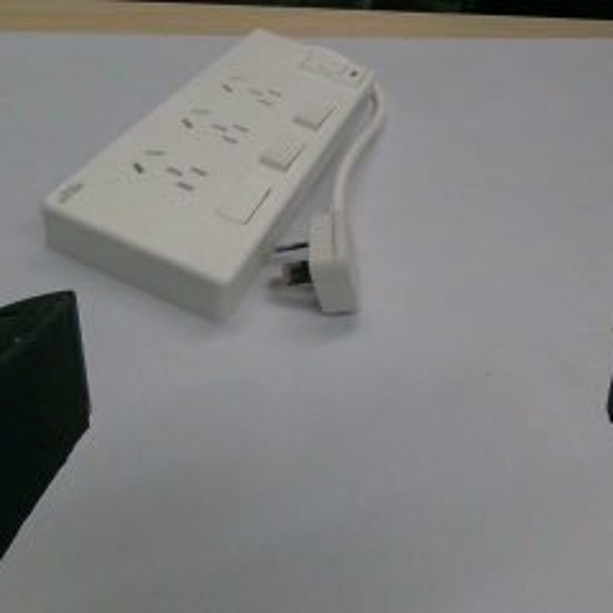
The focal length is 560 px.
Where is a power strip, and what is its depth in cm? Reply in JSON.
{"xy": [174, 210], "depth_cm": 23.4}
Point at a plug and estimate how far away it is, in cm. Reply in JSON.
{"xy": [325, 274], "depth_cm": 22.5}
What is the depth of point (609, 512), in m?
0.211
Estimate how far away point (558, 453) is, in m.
0.224
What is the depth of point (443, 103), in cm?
39.6
